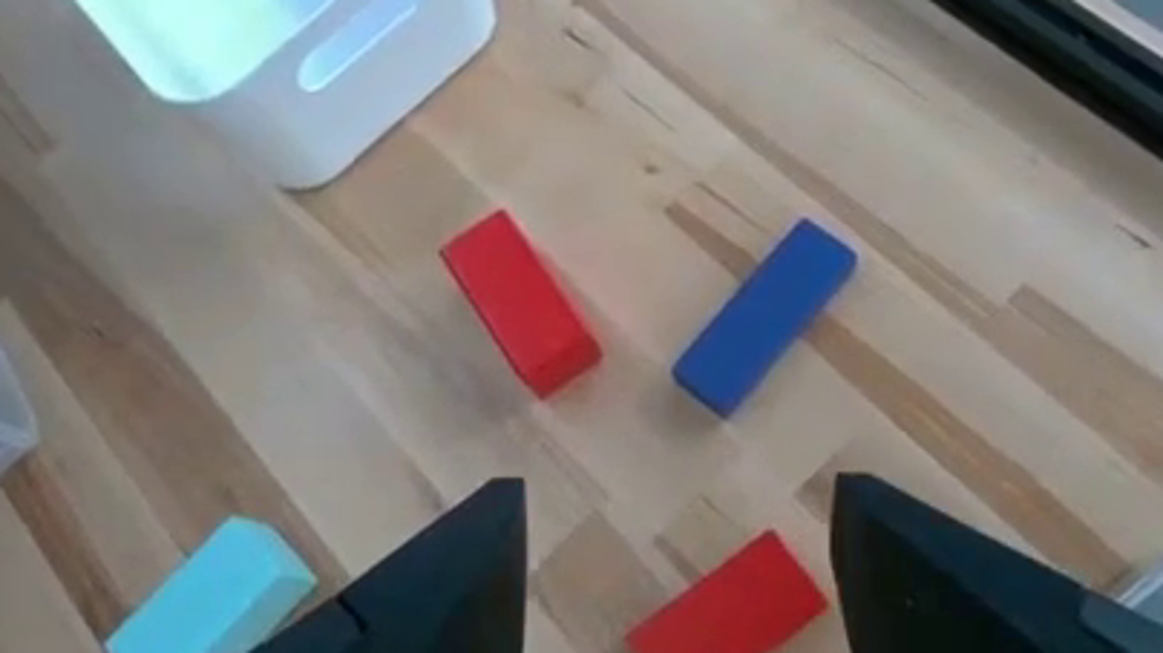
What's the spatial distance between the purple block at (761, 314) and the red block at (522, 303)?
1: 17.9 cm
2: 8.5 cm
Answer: 2: 8.5 cm
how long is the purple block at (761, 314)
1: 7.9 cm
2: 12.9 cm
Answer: 1: 7.9 cm
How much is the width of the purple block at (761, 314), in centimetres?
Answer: 2.7 cm.
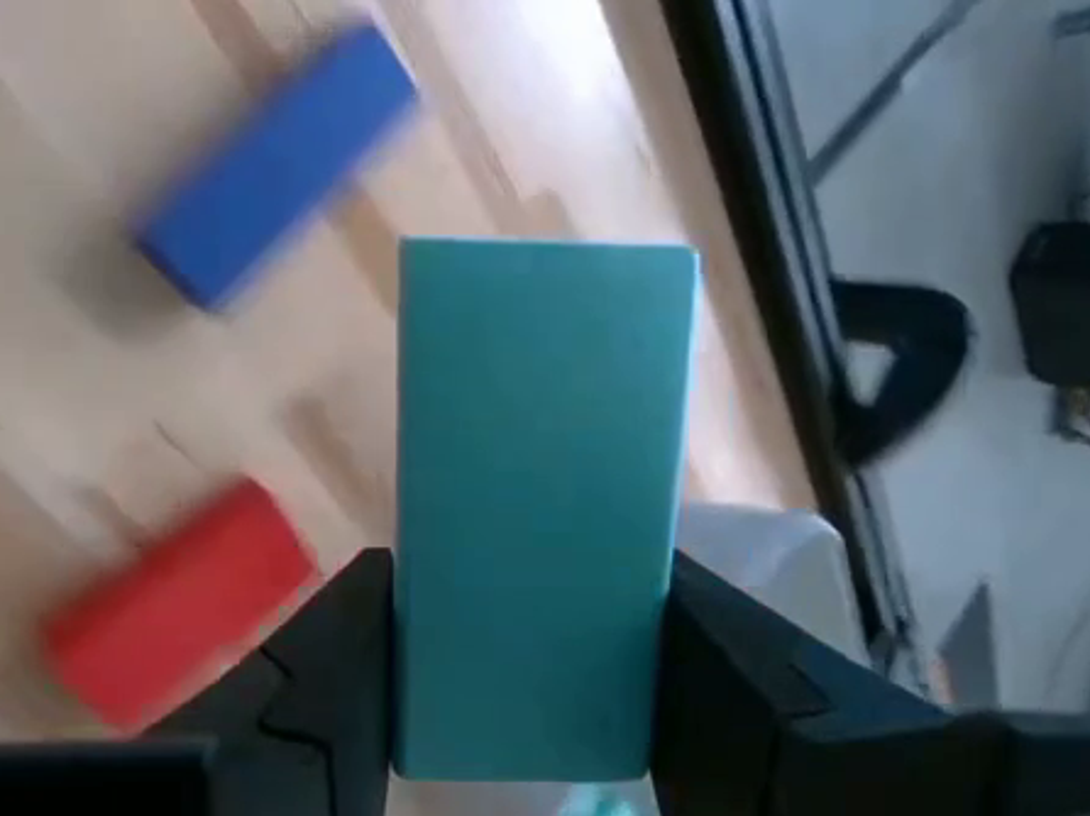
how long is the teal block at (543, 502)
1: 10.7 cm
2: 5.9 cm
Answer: 2: 5.9 cm
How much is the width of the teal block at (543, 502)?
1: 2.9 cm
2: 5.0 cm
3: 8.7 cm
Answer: 1: 2.9 cm
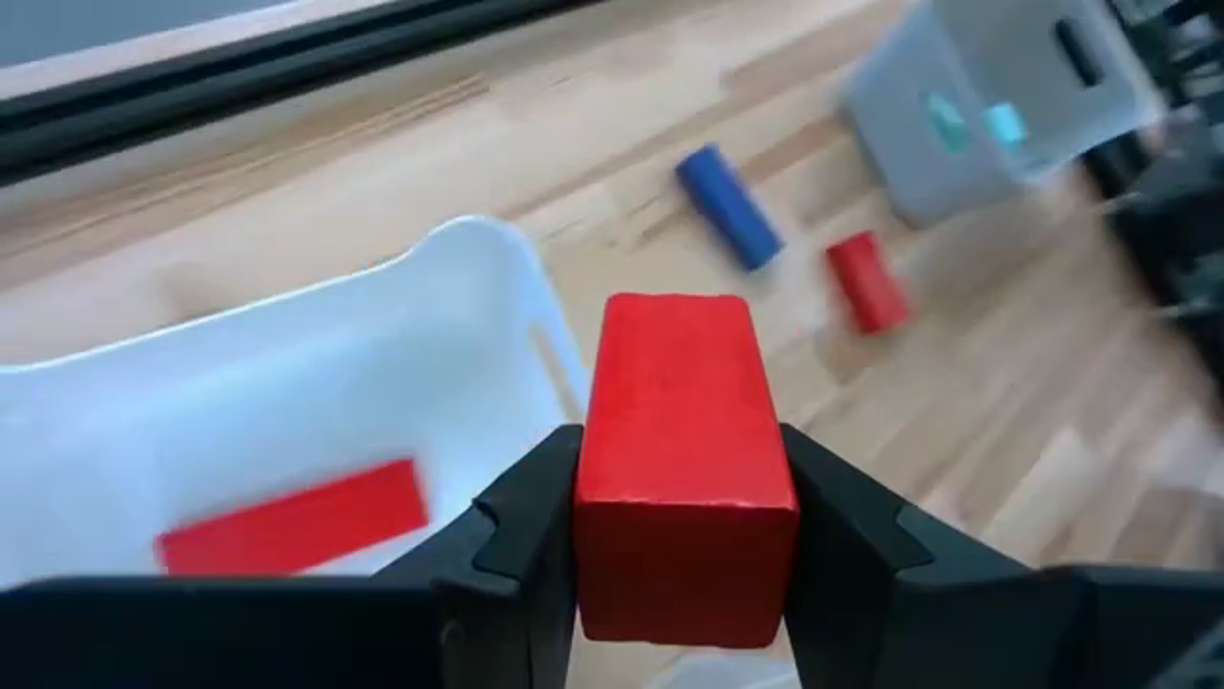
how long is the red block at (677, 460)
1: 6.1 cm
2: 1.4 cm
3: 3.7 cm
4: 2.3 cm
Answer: 1: 6.1 cm
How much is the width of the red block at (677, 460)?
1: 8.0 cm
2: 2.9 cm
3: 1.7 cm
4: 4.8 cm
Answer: 2: 2.9 cm
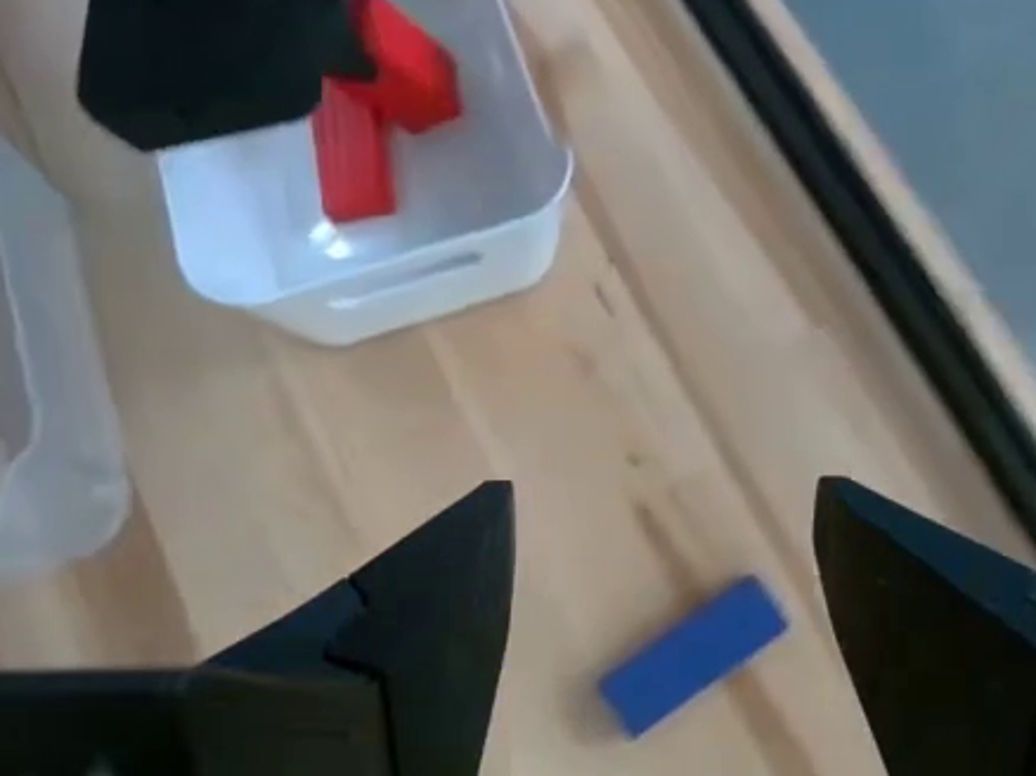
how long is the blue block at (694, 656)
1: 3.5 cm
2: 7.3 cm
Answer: 2: 7.3 cm
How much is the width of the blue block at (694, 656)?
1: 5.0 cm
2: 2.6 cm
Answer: 2: 2.6 cm
